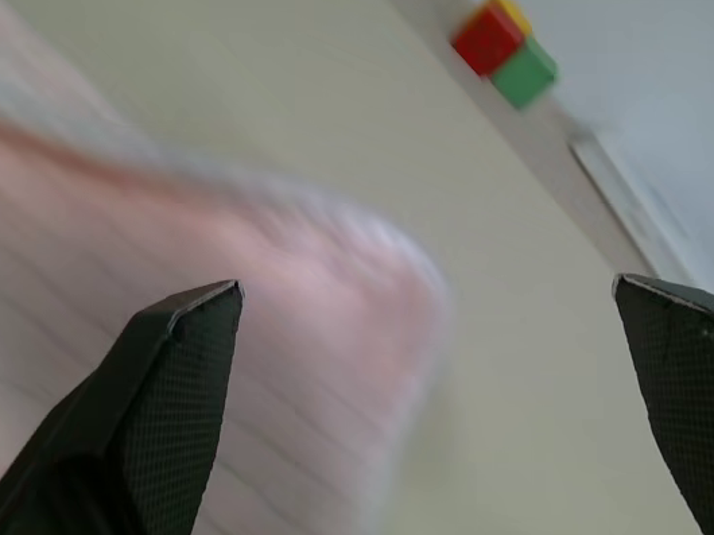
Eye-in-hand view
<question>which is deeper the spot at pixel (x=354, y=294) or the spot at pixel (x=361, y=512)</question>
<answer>spot at pixel (x=354, y=294)</answer>
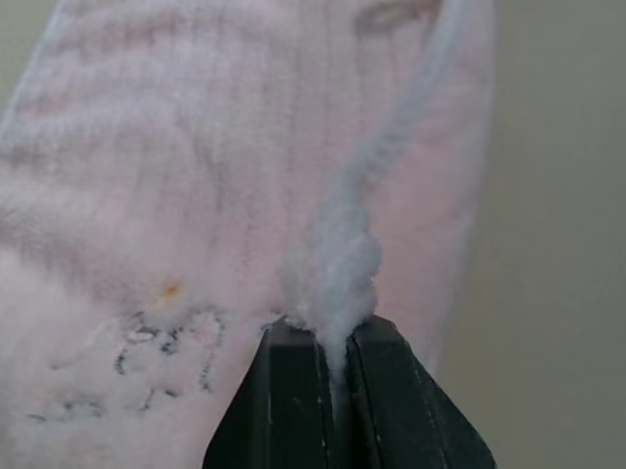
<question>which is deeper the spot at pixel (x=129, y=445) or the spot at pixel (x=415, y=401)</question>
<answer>spot at pixel (x=129, y=445)</answer>
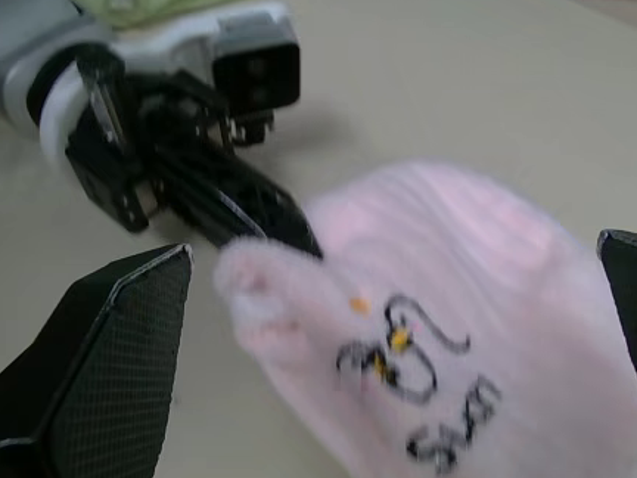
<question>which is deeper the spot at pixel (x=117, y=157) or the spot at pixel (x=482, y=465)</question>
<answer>spot at pixel (x=117, y=157)</answer>
